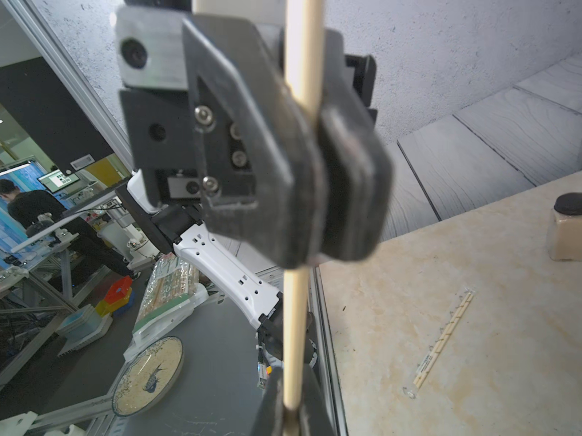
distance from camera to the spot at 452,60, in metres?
0.500
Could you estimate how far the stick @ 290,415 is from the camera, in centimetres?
6.9
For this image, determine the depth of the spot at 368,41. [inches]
19.1
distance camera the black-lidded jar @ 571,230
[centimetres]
38.1
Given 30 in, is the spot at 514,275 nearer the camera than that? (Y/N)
Y
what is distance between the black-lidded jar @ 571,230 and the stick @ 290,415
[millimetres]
543
